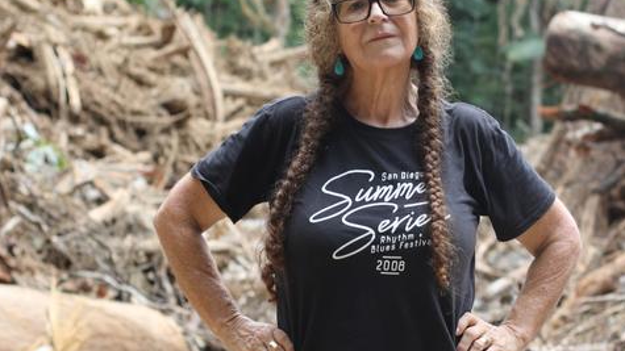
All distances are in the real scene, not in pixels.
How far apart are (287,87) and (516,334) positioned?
29.9ft

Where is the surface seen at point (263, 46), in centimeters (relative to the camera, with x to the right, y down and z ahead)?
(-57, -151, 1302)

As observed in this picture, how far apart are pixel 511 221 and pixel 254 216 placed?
5.59 metres

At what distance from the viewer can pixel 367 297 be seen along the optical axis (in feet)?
8.34

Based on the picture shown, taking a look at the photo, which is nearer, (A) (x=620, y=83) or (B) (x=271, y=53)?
(A) (x=620, y=83)

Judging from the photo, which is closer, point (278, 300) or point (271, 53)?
point (278, 300)

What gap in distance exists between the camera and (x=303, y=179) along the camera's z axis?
2652 millimetres

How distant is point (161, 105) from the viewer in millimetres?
9651

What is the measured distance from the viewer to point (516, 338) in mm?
2819

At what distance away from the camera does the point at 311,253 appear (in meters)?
2.57

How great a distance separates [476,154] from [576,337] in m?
3.17

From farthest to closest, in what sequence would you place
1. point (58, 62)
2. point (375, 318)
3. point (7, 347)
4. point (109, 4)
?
point (109, 4)
point (58, 62)
point (7, 347)
point (375, 318)

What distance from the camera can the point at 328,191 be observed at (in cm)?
263

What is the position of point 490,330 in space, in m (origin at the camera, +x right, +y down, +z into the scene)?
(0.43, 0.38, 2.73)

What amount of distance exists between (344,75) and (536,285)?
74 cm

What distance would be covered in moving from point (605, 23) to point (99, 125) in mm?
4168

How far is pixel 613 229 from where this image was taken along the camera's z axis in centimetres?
791

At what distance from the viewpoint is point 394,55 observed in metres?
2.70

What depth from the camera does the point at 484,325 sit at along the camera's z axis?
2.71m

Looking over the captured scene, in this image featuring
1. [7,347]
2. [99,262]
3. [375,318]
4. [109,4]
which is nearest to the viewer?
[375,318]

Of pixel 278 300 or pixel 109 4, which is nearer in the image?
pixel 278 300

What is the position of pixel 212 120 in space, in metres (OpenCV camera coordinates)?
(-0.90, -0.50, 10.00)

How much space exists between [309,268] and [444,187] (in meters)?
0.37
